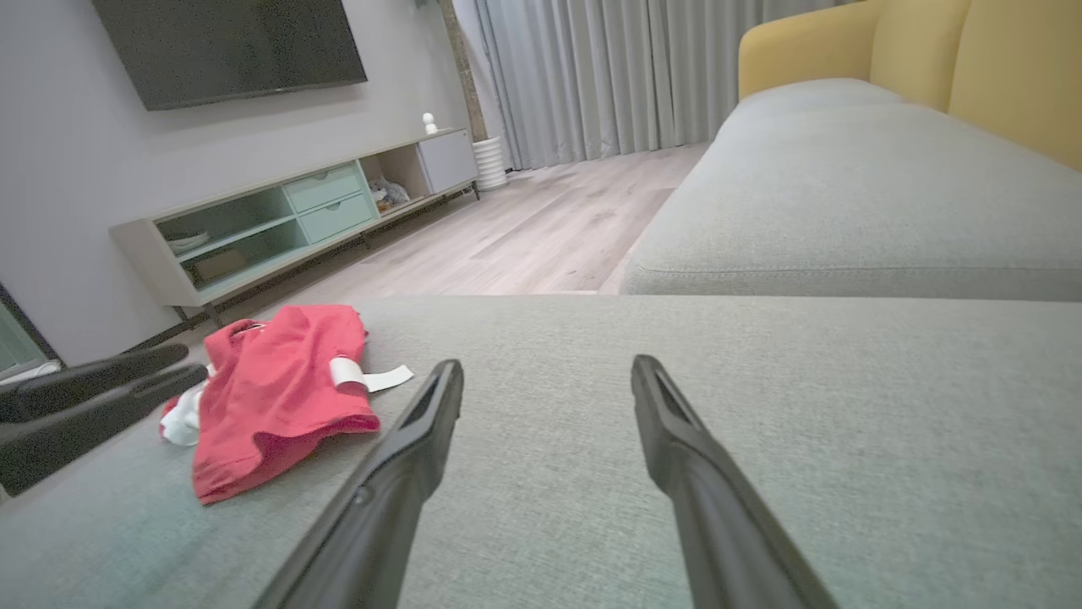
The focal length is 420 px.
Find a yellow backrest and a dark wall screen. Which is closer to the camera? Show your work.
Yellow backrest: pixel (971, 67), depth ≈ 91.6 cm
Dark wall screen: pixel (229, 41), depth ≈ 183.1 cm
Compare the depths: 91.6 < 183.1
Closer: yellow backrest
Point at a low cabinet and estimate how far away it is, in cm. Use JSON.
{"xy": [295, 221], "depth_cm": 195.8}
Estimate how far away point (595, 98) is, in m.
3.39
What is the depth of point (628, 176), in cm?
269.1
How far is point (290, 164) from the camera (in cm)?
222.6
